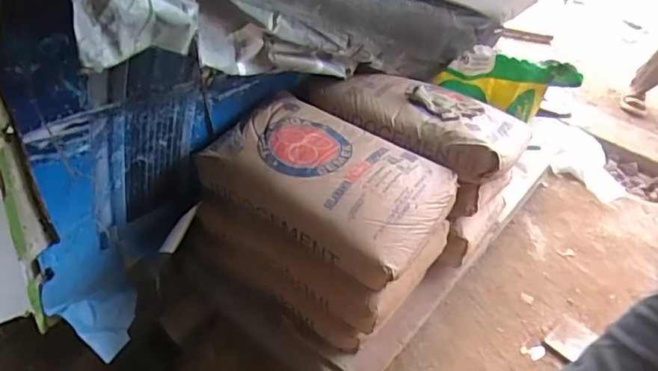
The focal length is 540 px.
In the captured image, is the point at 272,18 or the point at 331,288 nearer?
the point at 272,18

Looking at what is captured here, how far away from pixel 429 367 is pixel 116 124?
1046mm

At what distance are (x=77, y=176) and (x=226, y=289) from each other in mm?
509

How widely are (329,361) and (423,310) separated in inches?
12.85

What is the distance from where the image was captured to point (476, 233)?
1644 mm

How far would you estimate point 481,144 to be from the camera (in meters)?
1.41

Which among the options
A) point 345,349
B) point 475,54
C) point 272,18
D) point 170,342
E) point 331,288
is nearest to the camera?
point 272,18

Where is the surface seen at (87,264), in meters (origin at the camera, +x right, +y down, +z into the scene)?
(-0.592, 0.194, 1.329)

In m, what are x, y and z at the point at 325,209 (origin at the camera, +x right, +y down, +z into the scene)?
(-0.008, 0.054, 1.213)

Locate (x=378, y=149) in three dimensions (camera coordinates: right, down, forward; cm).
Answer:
(12.7, -9.3, 138.5)

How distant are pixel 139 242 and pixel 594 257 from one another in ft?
5.33

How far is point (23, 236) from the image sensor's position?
1123 mm

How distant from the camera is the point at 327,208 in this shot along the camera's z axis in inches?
47.89

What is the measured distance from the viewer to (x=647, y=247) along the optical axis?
2.12 metres

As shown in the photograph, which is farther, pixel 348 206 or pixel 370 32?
pixel 370 32

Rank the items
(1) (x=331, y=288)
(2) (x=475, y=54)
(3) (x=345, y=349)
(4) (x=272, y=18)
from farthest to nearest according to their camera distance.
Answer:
(2) (x=475, y=54) → (3) (x=345, y=349) → (1) (x=331, y=288) → (4) (x=272, y=18)

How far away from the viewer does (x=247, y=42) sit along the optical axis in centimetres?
112.6

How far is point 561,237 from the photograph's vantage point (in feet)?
6.90

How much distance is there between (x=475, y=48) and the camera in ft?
5.70

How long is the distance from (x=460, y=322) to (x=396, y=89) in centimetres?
73.8

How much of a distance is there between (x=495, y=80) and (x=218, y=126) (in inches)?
34.89

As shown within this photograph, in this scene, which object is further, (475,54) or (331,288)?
(475,54)

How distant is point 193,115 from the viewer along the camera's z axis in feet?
4.38
